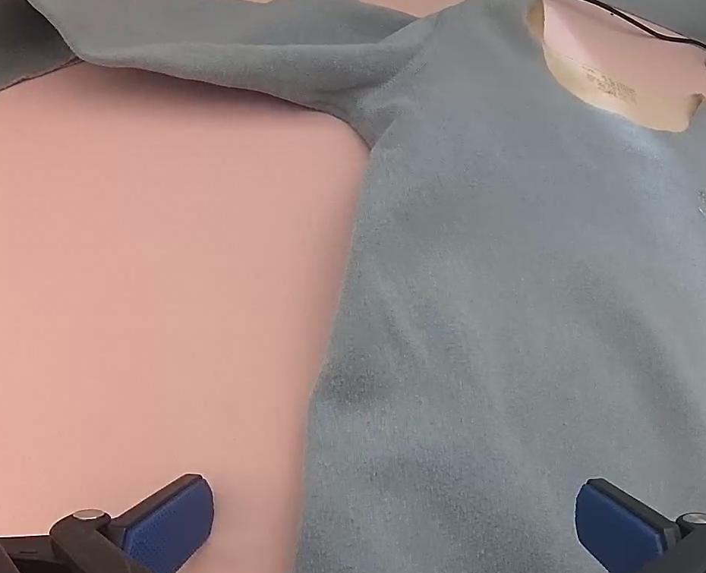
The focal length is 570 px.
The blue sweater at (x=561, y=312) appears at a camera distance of 196 mm.
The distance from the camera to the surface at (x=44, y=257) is 174 mm.
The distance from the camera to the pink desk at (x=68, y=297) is 169 mm.
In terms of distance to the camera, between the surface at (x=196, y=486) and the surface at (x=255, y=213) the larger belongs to the surface at (x=255, y=213).
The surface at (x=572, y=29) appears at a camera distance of 346 mm.
